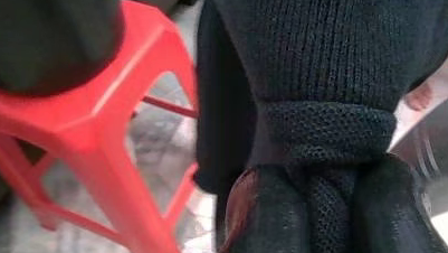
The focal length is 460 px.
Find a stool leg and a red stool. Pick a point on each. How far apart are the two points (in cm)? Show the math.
Stool leg: at (105, 169), depth ~ 65.3 cm
Red stool: at (77, 124), depth ~ 59.9 cm
Gap across the image ~ 6.3 cm
Depth gap = 65.3 - 59.9 = 5.4 cm
Total distance = sqrt(gap across the image**2 + depth gap**2) = sqrt(6.3**2 + 5.4**2) = 8.3 cm
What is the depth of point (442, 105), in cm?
37.9
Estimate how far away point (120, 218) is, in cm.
74.2
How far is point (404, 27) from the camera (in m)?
0.084
